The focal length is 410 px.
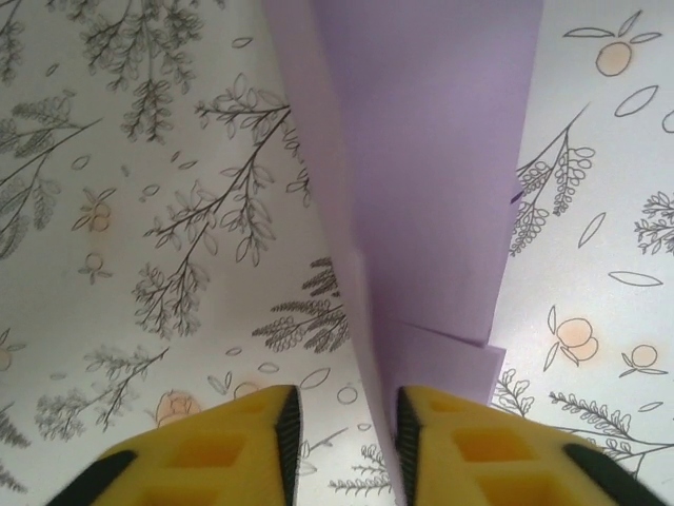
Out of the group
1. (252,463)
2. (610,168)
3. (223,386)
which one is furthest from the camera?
(223,386)

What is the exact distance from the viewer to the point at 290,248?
12.2 centimetres

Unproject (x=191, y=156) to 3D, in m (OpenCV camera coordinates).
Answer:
(-0.044, -0.029, 0.120)

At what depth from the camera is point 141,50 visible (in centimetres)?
11.6

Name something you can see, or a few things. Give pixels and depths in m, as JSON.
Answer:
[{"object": "paper plane", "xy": [432, 158], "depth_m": 0.113}]

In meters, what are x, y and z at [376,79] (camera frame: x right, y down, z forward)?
(0.010, -0.047, 0.111)

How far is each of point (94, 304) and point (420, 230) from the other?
4.19 inches

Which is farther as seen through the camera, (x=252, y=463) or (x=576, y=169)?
(x=576, y=169)

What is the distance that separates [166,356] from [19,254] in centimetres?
5.8

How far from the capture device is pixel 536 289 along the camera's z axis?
11.6 cm

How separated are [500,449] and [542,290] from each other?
0.060 m

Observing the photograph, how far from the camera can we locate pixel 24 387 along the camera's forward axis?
5.54 inches

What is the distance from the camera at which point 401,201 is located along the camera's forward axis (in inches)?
4.58

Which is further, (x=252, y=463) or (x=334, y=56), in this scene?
(x=334, y=56)

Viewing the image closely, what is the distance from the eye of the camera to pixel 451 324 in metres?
0.121

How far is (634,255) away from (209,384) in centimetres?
13.2

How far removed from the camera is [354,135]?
114 mm

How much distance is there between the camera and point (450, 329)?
4.77 inches
